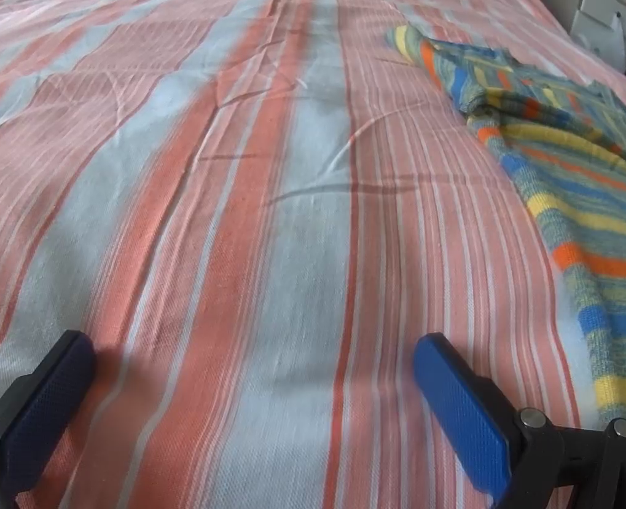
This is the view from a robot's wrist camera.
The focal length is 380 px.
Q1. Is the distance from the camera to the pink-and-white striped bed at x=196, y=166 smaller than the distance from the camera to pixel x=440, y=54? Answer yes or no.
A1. Yes

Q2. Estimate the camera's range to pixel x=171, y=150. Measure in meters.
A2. 0.14 meters

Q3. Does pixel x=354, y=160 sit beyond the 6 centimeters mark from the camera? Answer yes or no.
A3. Yes

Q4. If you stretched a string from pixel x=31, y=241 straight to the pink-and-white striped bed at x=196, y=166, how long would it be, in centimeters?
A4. 7 centimeters

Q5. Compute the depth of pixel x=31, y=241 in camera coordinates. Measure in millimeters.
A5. 101 millimeters

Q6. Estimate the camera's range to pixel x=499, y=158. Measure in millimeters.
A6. 165 millimeters

